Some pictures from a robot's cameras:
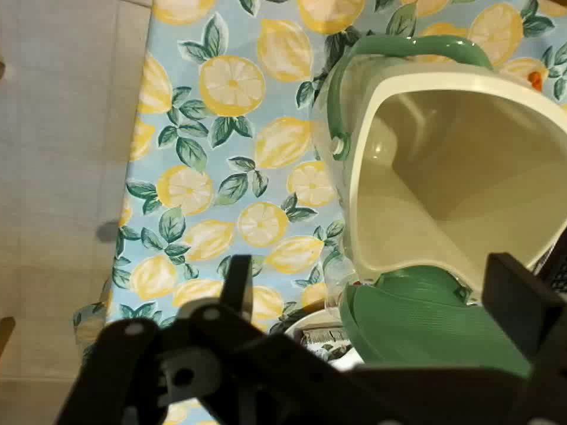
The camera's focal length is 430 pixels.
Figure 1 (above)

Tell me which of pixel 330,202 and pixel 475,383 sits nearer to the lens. pixel 475,383
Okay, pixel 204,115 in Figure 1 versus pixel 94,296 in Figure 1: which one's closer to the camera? pixel 204,115 in Figure 1
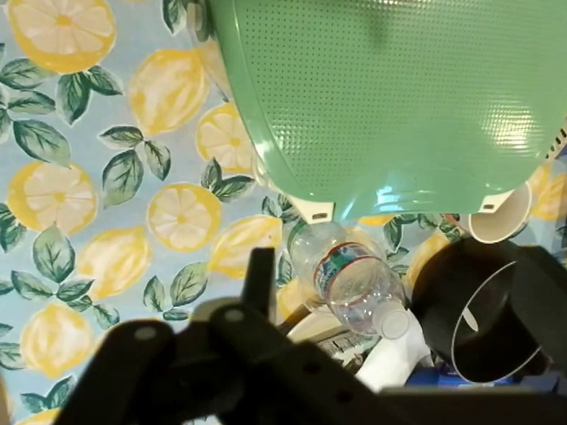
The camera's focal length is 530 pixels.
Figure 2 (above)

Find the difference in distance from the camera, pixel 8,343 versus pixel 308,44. 25.0cm
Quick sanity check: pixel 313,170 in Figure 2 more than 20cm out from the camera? yes
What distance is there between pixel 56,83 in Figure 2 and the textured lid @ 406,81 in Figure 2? 30.0cm
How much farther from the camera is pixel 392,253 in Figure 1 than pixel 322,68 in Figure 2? 12.6cm
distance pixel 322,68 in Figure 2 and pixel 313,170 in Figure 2 5.9cm
